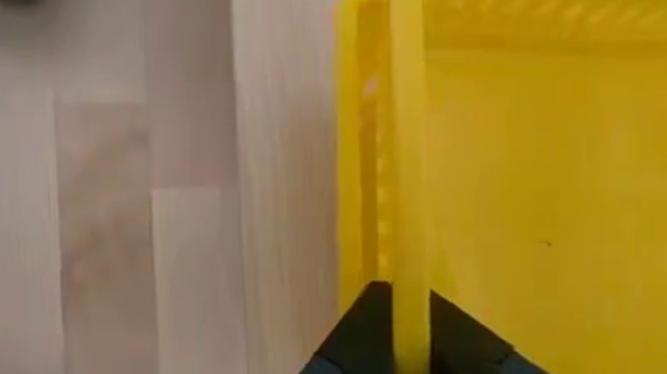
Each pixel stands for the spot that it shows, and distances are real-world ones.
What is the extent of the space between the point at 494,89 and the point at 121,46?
216 mm

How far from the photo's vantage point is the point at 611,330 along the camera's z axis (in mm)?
192

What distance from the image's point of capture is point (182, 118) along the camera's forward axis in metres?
0.317

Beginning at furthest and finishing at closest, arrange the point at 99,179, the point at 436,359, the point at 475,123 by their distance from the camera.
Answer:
the point at 99,179, the point at 475,123, the point at 436,359

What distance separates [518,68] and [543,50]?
12 mm

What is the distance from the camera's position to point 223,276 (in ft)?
1.021

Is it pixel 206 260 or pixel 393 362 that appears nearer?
pixel 393 362

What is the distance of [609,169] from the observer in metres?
0.198

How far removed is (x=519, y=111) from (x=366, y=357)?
14.5cm

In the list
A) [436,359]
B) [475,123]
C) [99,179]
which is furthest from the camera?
[99,179]

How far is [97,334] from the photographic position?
29.2 centimetres

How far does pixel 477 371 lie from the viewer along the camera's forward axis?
0.068 meters

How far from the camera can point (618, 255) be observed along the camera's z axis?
195 millimetres

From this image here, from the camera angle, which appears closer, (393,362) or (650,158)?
(393,362)

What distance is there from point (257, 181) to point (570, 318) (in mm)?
190

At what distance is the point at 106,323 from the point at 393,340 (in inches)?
10.04

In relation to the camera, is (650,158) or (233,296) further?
(233,296)

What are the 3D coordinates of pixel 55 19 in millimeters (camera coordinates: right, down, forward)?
(-152, -91, 308)

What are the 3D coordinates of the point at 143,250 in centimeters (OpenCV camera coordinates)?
(-10.4, 3.5, 30.3)

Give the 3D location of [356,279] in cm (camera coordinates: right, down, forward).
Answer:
(0.7, 2.8, 16.4)

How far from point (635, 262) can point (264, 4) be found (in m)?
0.247

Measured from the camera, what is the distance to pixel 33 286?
0.288 metres

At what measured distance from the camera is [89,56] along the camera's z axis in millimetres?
310
